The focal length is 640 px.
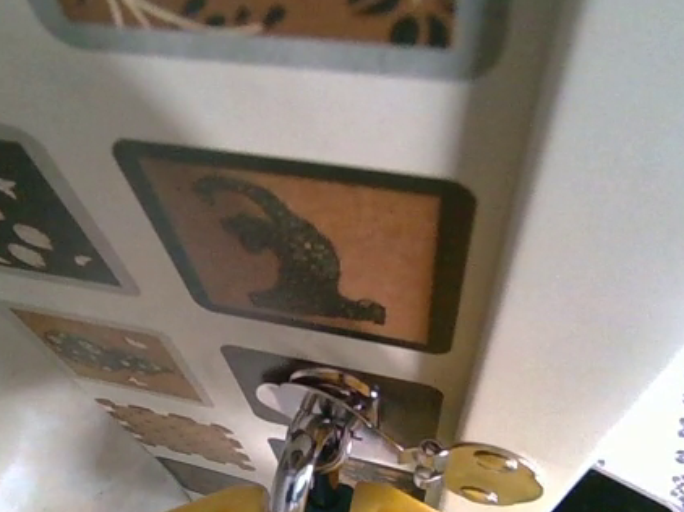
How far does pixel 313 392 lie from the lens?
81 mm

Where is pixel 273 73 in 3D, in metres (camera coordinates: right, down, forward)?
(-0.005, -0.013, 0.045)

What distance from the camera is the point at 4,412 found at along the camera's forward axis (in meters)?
0.098

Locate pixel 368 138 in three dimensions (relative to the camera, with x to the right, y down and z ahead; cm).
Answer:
(0.2, -0.9, 4.8)

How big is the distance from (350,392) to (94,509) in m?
0.082

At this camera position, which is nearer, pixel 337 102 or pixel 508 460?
pixel 337 102

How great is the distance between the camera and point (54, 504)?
11.5 centimetres

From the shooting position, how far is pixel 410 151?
0.156ft

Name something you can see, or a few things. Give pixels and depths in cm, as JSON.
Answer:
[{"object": "silver shackle", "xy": [300, 452], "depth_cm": 7.7}]

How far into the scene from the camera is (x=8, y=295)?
88 mm

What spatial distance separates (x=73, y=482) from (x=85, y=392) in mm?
19

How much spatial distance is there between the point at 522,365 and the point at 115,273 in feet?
0.154

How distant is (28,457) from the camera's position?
0.106 meters

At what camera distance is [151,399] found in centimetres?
11.2

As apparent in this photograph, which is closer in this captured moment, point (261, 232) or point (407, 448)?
point (261, 232)

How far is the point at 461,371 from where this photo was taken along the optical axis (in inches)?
2.83

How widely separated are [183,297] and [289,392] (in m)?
0.021

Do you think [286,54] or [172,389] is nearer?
[286,54]
